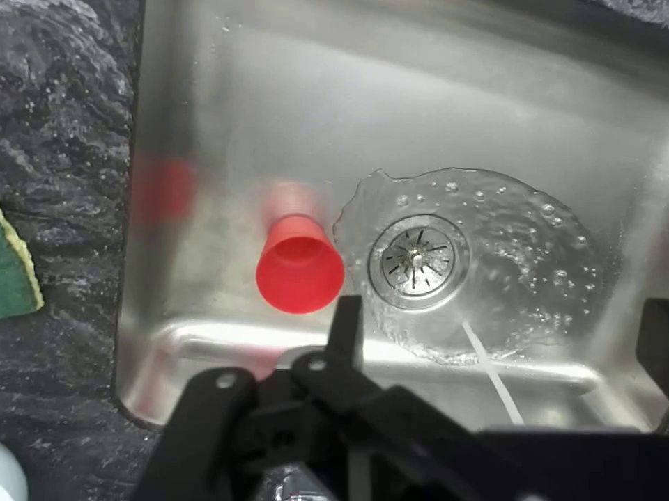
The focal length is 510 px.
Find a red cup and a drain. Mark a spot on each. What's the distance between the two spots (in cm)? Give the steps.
Red cup: pixel (301, 272), depth ≈ 51.3 cm
Drain: pixel (419, 259), depth ≈ 55.6 cm
Gap in the image plane ≈ 11.9 cm
Depth gap = 55.6 - 51.3 = 4.3 cm
Distance = √(gap in the image plane² + depth gap²) = √(11.9² + 4.3²) = 12.7 cm
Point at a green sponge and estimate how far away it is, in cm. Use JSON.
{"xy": [3, 294], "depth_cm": 32.9}
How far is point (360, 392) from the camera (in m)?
0.100
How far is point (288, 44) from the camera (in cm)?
44.5
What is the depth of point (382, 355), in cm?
58.4
